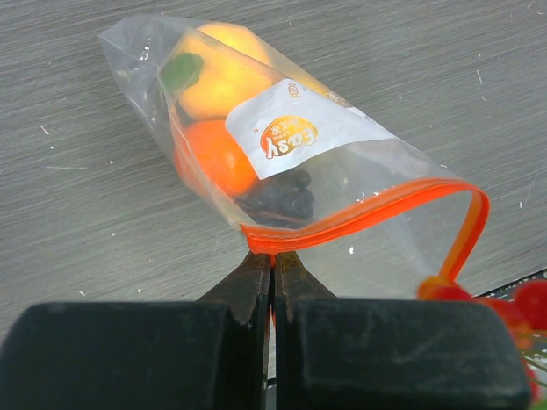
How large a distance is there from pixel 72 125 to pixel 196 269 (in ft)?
0.62

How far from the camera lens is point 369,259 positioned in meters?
0.40

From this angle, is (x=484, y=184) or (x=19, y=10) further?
(x=484, y=184)

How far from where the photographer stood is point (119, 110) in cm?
33.9

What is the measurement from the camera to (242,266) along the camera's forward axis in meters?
0.11

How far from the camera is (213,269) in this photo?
372 mm

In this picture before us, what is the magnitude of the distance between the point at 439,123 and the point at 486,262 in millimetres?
188

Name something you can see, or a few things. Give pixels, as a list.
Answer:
- orange fruit [214,160]
- yellow fruit [219,76]

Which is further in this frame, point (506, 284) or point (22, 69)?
point (506, 284)

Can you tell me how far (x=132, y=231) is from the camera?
35.3cm

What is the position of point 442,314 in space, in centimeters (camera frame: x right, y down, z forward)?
(1.7, 1.1, 3.4)

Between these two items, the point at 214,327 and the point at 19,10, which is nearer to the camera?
the point at 214,327

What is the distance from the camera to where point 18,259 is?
33.7cm

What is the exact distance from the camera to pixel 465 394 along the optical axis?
29 mm

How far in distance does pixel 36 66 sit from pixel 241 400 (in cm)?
37.8

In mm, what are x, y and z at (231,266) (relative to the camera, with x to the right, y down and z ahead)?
(-46, 67, 375)

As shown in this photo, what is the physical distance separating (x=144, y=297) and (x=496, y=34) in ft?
1.65

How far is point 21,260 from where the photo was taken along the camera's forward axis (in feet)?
1.11
